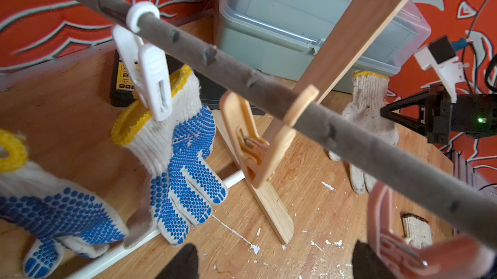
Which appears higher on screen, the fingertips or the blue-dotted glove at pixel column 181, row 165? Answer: The blue-dotted glove at pixel column 181, row 165
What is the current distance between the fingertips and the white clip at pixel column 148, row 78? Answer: Approx. 11.5 cm
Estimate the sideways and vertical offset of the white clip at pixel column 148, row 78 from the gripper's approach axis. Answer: Left by 7.5 cm and up by 4.6 cm
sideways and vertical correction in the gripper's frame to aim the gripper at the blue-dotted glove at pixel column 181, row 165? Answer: Left by 8.8 cm and down by 4.9 cm
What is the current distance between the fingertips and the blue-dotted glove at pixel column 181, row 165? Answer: Approx. 15.8 cm
